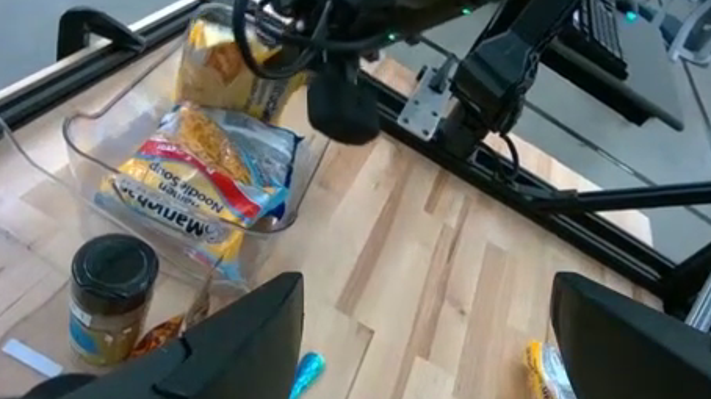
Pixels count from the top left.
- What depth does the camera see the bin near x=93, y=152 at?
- The depth is 0.47 meters.
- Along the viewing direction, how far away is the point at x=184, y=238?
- The depth is 0.41 meters.
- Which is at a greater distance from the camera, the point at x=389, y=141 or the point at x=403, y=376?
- The point at x=389, y=141 is the farther one.
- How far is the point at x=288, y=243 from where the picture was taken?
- Around 0.49 meters.
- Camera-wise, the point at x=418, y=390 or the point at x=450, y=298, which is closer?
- The point at x=418, y=390 sits closer.
